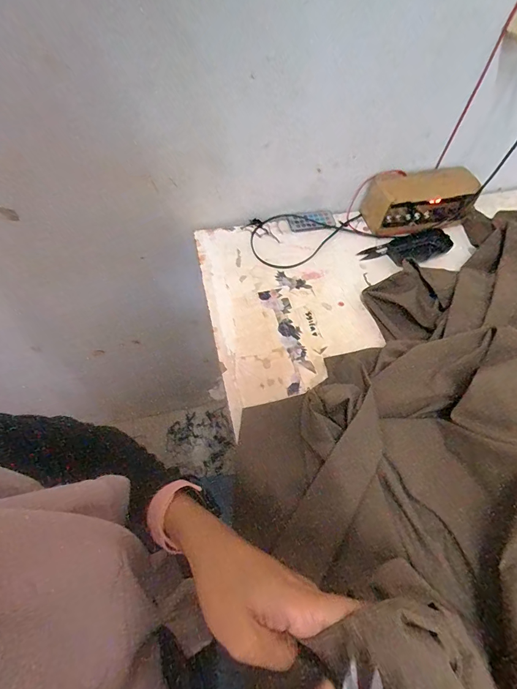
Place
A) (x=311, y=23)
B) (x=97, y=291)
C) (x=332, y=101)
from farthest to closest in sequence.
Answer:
(x=97, y=291) > (x=332, y=101) > (x=311, y=23)

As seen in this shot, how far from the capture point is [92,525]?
0.763 feet

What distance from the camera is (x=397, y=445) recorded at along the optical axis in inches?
15.32

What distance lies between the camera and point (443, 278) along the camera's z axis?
535mm

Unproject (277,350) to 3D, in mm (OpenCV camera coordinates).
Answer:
(28, 8, 506)

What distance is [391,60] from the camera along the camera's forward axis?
459mm

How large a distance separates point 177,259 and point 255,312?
259 millimetres

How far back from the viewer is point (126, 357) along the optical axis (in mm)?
893

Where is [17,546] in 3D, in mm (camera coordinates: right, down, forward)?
(-126, 106, 184)

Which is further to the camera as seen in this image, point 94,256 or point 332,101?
point 94,256

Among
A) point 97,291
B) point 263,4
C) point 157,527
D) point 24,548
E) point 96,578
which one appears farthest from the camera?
point 97,291

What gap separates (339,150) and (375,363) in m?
0.341

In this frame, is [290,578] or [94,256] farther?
[94,256]

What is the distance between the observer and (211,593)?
0.230 m

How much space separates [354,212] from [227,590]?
62.5 centimetres

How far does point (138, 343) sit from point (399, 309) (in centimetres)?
62.2

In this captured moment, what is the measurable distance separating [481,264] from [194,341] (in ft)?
2.134

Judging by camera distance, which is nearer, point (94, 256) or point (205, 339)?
point (94, 256)

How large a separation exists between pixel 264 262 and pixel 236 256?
0.050 meters

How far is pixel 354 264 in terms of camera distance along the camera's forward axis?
59.4cm

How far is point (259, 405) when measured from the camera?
45.6 centimetres

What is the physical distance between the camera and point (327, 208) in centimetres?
64.5

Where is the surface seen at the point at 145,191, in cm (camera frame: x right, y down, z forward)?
(-18.1, -24.5, 56.5)
